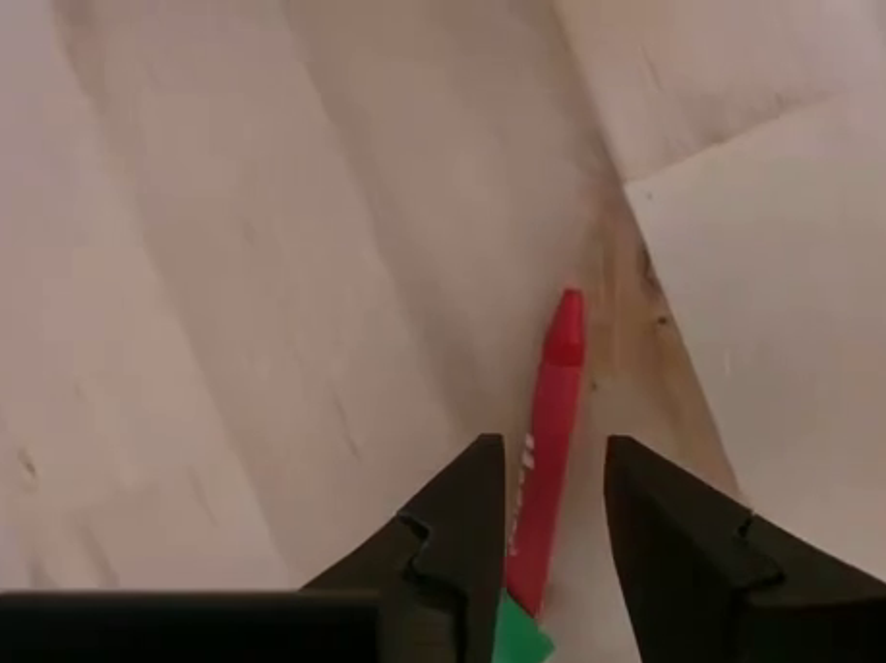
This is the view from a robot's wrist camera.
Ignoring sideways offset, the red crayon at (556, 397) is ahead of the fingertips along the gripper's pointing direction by 0.007 meters.
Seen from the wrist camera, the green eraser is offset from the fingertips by 0.007 meters to the left.
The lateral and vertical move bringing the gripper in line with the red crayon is 0.001 meters to the left and 0.008 meters up.
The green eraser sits 0.118 meters from the camera.
